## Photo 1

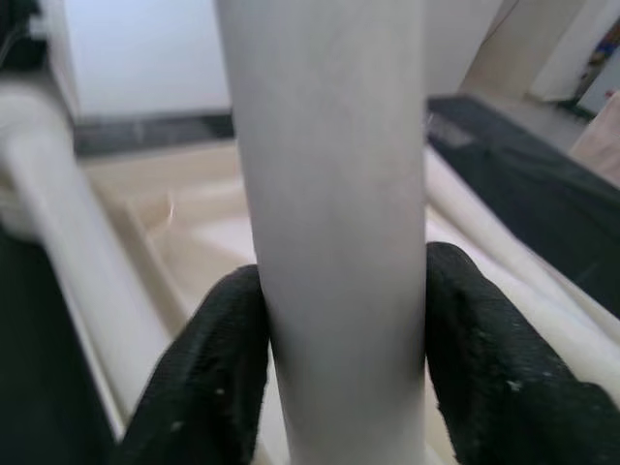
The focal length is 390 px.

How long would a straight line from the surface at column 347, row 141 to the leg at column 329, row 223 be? 0.014 meters
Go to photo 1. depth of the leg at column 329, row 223 0.067 meters
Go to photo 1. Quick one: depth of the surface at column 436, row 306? 0.076 meters
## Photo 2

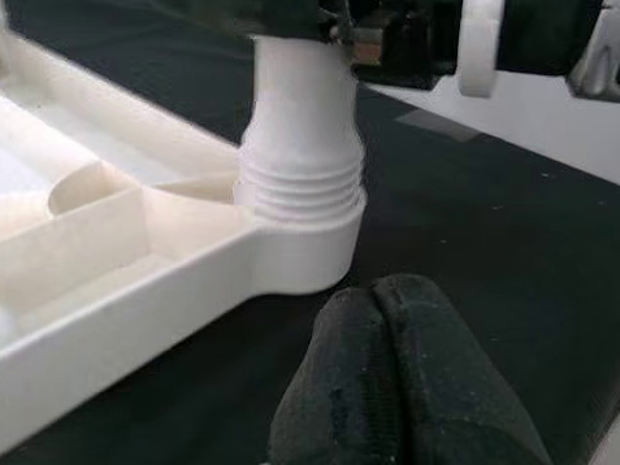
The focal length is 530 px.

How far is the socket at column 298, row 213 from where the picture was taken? 0.202 meters
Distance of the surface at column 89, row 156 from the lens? 0.252 meters
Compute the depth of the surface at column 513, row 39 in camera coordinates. 0.134 meters
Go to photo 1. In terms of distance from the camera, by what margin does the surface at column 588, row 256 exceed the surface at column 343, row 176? 0.349 meters
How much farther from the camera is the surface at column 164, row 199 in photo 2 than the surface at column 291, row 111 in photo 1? 0.157 meters
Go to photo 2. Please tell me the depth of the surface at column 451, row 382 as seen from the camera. 0.064 meters
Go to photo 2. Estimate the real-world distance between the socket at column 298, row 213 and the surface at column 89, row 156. 0.114 meters
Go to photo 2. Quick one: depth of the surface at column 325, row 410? 0.063 meters
